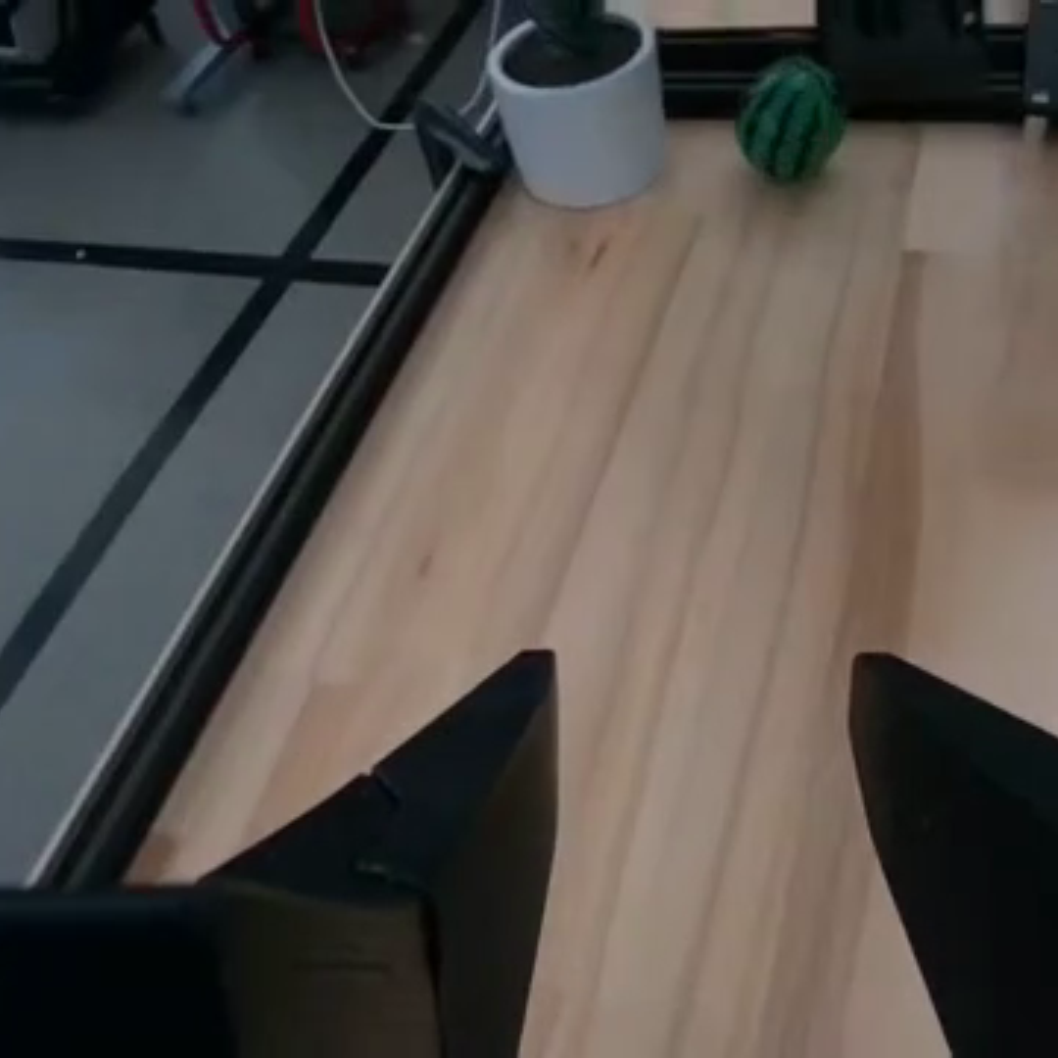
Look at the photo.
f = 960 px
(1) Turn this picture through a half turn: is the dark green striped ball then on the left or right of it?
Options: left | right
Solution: left
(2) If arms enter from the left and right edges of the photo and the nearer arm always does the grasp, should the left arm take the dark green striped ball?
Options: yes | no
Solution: no
